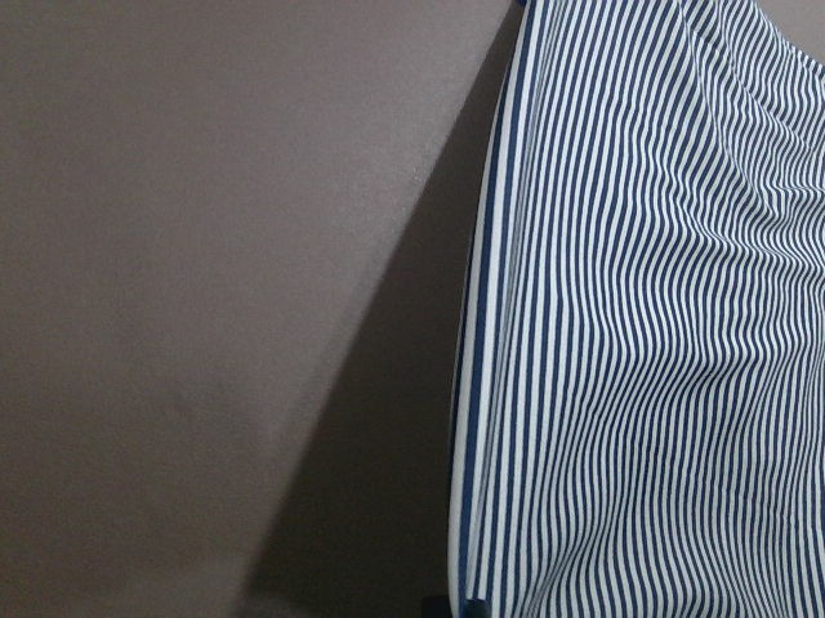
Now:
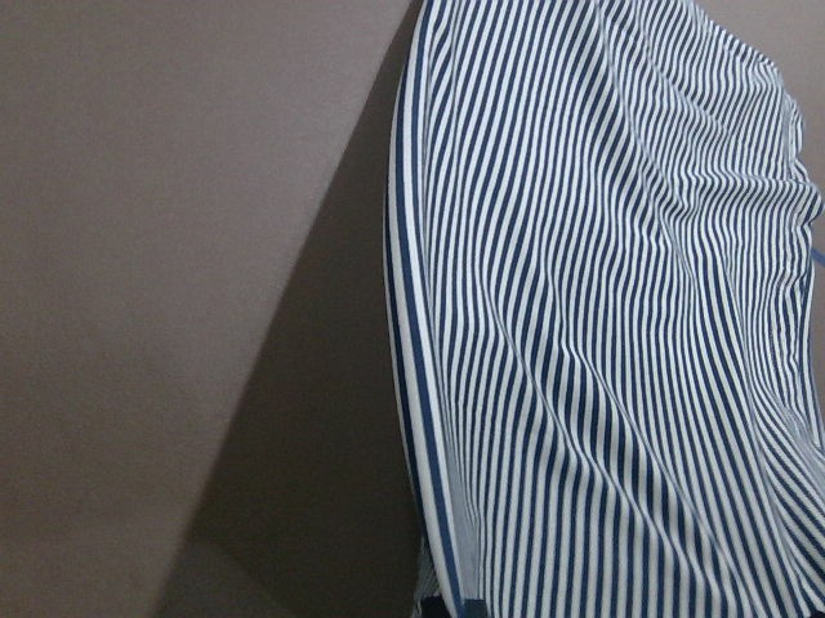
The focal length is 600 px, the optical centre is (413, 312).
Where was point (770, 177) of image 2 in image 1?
out of view
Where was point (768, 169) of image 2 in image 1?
out of view
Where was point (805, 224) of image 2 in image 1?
out of view
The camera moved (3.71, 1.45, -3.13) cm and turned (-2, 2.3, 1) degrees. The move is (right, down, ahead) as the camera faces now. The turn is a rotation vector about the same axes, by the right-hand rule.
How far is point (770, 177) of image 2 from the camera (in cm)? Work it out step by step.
Match in image 1: out of view, so can't triangulate
Depth ≈ 48.8 cm
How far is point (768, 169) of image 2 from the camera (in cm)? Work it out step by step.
Match in image 1: out of view, so can't triangulate
Depth ≈ 49.0 cm
